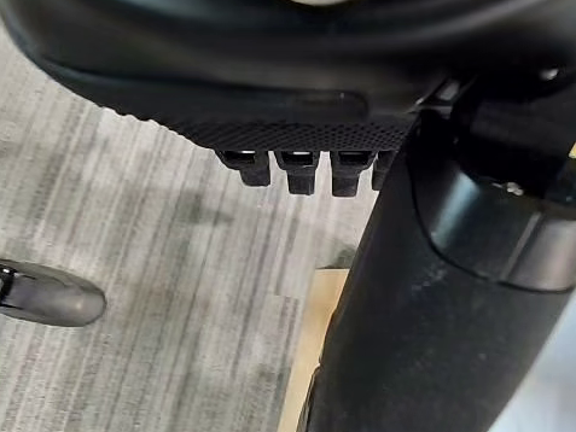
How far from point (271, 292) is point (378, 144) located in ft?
1.727

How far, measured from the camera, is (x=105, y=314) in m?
0.517

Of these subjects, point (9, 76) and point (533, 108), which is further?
point (9, 76)

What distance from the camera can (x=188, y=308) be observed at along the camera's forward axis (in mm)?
554

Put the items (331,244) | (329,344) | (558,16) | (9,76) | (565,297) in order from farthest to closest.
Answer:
(331,244) > (9,76) > (329,344) > (565,297) > (558,16)

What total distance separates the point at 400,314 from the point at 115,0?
71mm

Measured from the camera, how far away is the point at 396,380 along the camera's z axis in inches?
3.17

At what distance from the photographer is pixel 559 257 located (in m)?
0.059

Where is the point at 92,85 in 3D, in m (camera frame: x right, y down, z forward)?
(-0.032, -0.022, 0.064)

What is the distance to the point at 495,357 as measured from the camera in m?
0.070

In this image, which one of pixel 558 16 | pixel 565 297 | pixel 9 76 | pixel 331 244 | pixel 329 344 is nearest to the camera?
pixel 558 16

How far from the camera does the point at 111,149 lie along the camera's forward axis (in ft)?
1.762

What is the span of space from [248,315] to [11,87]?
1.425 feet

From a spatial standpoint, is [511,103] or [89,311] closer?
[511,103]

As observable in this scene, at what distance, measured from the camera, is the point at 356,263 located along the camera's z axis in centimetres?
8.6

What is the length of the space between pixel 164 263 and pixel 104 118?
0.216 meters

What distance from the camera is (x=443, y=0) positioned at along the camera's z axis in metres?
0.045

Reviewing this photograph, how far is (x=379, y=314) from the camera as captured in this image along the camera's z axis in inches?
3.11

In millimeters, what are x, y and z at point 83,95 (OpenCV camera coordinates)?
(-35, -21, 68)

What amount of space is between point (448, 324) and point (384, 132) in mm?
48

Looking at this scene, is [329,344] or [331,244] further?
[331,244]

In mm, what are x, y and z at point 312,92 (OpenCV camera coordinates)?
(4, -21, 62)

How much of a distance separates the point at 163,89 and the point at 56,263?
1.710 feet
